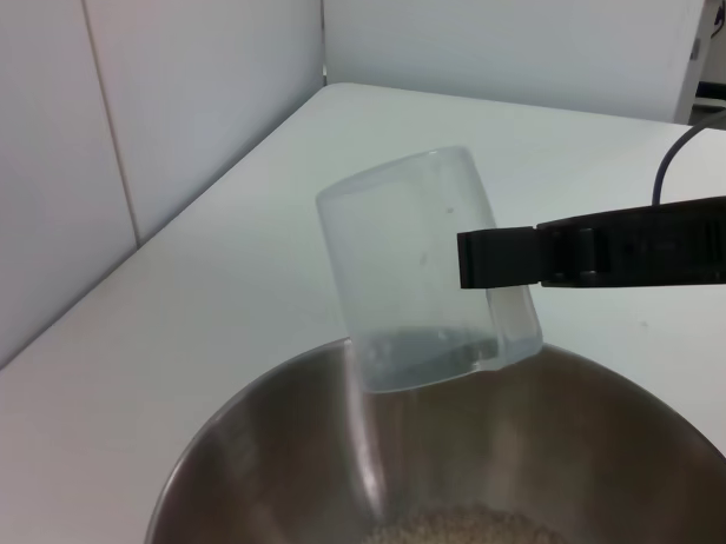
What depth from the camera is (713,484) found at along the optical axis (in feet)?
0.939

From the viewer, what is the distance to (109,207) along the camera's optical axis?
52.2cm

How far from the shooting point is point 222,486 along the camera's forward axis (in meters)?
0.297

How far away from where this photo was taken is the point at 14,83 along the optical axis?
1.369 feet

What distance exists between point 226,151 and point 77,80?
20.9 centimetres

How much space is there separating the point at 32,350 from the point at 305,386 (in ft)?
0.766

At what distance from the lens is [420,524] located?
35.4 cm

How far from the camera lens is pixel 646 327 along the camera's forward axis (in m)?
0.475

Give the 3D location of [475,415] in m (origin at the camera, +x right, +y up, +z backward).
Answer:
(0.055, -0.070, -0.352)

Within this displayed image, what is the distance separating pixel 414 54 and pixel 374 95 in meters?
0.065

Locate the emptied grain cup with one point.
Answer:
[423, 273]

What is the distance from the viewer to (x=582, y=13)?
71.0 cm

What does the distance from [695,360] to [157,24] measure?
435 mm

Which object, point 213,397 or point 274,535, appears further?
point 213,397

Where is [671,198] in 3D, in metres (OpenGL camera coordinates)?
(0.256, 0.061, -0.606)

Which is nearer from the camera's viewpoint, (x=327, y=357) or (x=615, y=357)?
(x=327, y=357)

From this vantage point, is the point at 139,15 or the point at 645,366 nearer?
the point at 645,366

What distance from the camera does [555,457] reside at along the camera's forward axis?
0.342 meters
